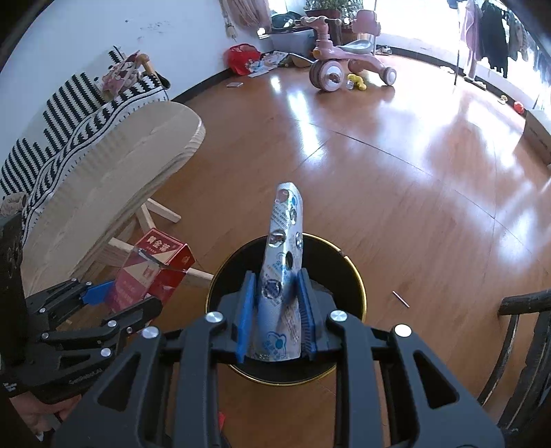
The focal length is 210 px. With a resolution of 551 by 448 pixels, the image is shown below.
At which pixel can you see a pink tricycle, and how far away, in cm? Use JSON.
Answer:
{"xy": [331, 75], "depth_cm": 104.1}

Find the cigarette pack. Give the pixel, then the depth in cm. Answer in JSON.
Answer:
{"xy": [152, 272], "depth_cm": 15.1}

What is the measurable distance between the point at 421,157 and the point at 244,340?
3.193 ft

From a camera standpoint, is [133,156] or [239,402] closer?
[133,156]

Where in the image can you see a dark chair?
[539, 347]

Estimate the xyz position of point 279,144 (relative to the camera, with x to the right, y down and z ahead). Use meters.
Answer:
(0.015, -0.381, 0.923)

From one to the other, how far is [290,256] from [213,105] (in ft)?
5.563

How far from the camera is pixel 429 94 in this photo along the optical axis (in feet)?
3.388

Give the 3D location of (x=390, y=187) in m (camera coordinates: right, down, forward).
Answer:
(0.407, -0.141, 0.672)

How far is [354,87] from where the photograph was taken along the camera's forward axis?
45.59 inches

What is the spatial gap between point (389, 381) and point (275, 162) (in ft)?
2.851

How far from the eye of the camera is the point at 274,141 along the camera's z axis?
0.947 meters

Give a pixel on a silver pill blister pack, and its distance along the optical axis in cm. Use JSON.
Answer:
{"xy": [281, 276], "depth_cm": 10.8}

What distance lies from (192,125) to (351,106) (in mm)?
1082

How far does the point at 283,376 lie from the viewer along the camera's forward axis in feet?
0.828

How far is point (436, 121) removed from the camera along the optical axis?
33.25 inches

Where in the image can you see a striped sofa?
[69,114]

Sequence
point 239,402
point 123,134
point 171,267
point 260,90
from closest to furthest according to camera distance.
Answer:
point 171,267
point 123,134
point 239,402
point 260,90

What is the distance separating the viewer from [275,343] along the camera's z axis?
0.091 meters

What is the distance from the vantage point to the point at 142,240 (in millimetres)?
174

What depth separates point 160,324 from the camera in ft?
1.859

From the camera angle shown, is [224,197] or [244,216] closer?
[244,216]
